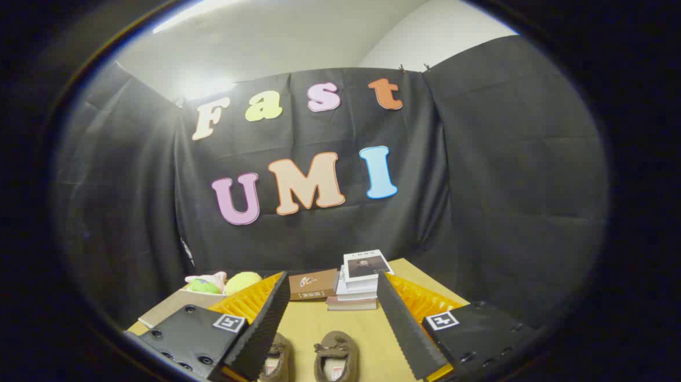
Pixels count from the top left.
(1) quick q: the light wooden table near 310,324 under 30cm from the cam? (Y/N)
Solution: N
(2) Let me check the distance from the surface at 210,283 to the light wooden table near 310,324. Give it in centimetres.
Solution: The distance is about 50.5cm.
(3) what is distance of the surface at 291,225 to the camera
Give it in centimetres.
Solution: Close to 103.0cm.
